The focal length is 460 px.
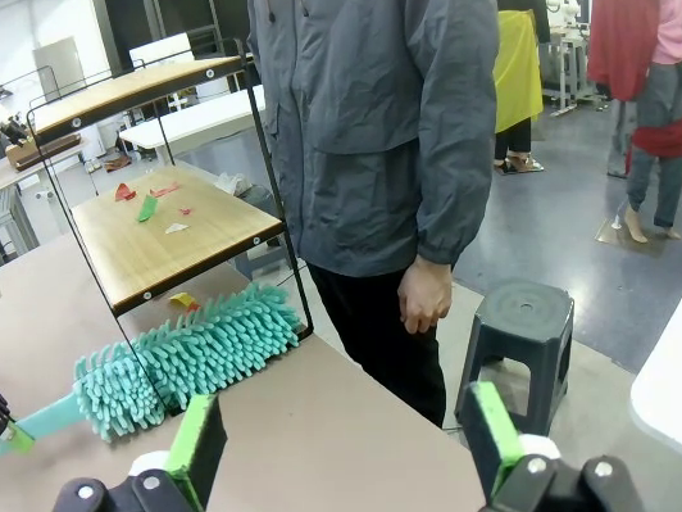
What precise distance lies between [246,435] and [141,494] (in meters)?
0.399

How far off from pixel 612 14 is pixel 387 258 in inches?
67.80

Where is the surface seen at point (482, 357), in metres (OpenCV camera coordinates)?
(0.395, 0.279, 1.227)

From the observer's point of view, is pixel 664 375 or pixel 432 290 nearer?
pixel 664 375

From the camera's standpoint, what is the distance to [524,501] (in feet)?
0.264

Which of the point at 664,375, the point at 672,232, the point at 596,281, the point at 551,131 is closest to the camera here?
the point at 664,375

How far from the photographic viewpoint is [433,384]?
888 millimetres

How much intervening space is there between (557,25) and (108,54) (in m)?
5.484

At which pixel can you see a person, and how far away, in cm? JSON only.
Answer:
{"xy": [376, 102], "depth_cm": 55.6}

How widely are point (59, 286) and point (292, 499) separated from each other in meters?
0.693

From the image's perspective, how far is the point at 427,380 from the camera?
0.870m

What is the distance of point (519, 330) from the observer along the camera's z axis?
113.1cm

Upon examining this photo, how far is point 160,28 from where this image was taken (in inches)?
234.28

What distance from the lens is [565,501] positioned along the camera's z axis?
0.084 metres

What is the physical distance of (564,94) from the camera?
12.374ft

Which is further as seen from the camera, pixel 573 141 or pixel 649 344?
pixel 573 141

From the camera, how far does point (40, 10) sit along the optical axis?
14.406 feet

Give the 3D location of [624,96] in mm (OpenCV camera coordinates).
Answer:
(1243, -698, 1674)
